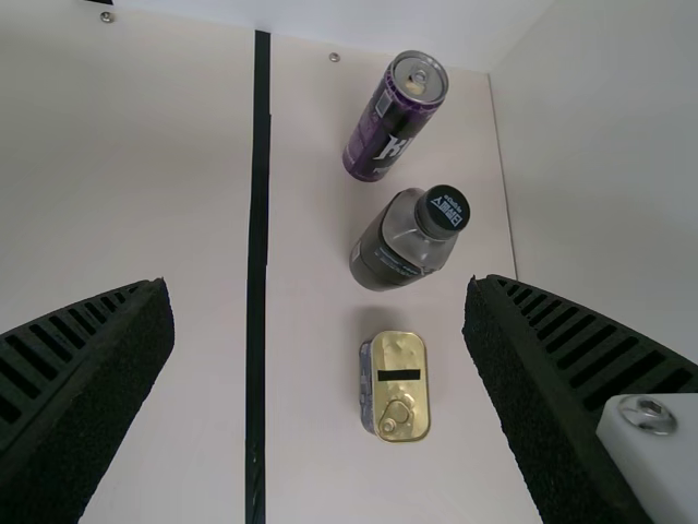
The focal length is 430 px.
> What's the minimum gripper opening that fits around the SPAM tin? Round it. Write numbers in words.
Six centimetres.
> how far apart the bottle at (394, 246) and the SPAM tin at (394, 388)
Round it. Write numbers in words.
Fourteen centimetres.
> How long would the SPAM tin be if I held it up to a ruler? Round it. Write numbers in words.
Ten centimetres.
